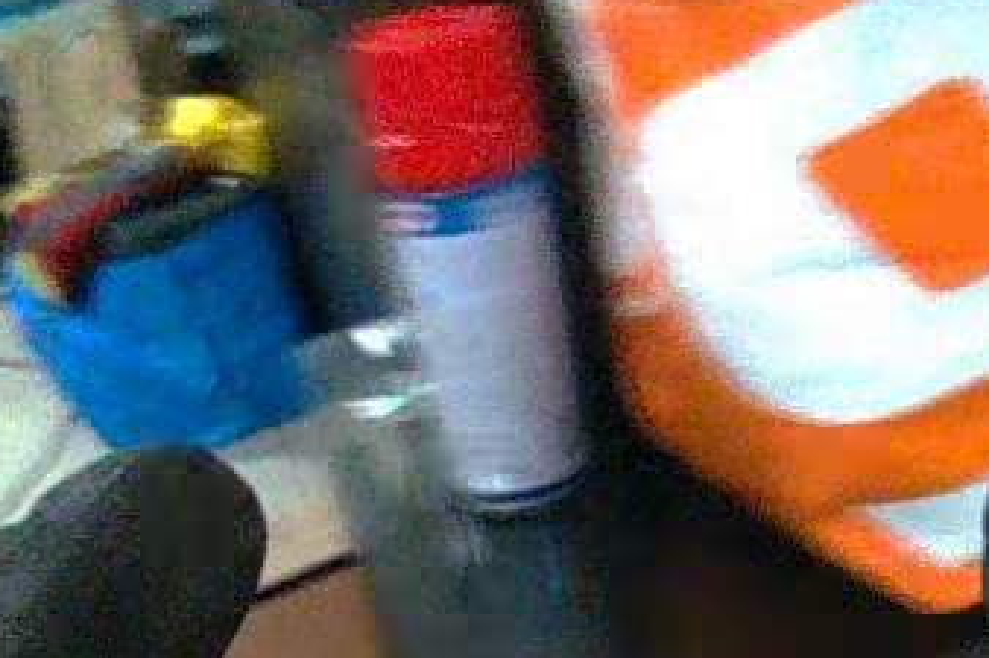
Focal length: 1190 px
Q: the red-capped spray can how wide
A: roughly 6cm
Q: how big is the red-capped spray can lengthwise
A: Around 20cm long.
